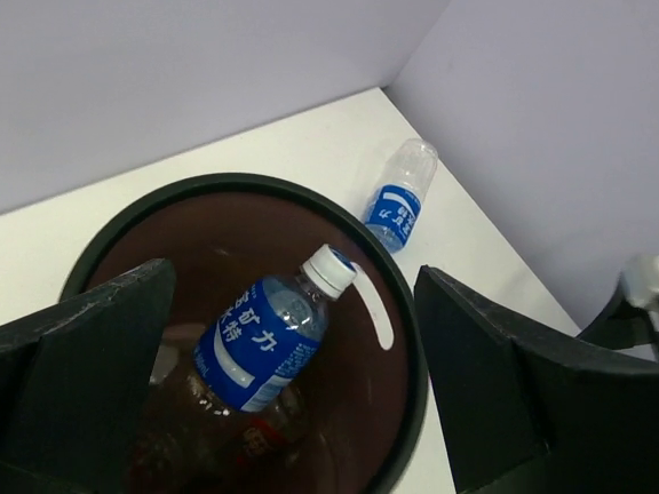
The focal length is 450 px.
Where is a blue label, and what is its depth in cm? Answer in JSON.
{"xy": [249, 353], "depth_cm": 27.0}
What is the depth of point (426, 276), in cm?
13.8
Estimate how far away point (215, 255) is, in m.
0.300
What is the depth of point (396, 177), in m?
0.615
